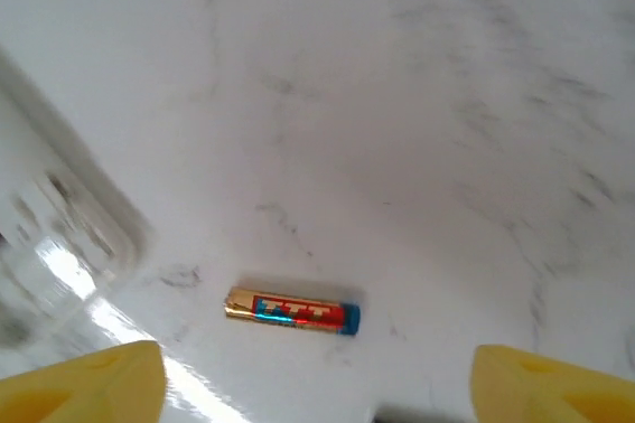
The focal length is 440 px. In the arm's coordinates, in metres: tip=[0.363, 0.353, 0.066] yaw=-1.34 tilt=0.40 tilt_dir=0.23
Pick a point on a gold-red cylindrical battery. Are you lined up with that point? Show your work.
Gold-red cylindrical battery: pixel (291, 310)
Where the gripper would land: (318, 307)
Offset right in the picture ≈ -0.008 m
Offset up in the picture ≈ -0.001 m
Picture right, in the arm's axes = (cos(yaw), sin(yaw)) = (cos(-1.34), sin(-1.34)) = (0.229, -0.973)
Picture up, in the arm's axes = (-sin(yaw), cos(yaw)) = (0.973, 0.229)
Move = offset right · picture right + offset up · picture up = -0.008 · (0.229, -0.973) + (-0.001) · (0.973, 0.229) = (-0.003, 0.008) m
New position = tip + move = (0.363, 0.353) + (-0.003, 0.008) = (0.360, 0.361) m
Length of the move = √((-0.003)² + 0.008²) = 0.009 m
Lined up (within 0.02 m)? 0.009 < 0.02, so yes
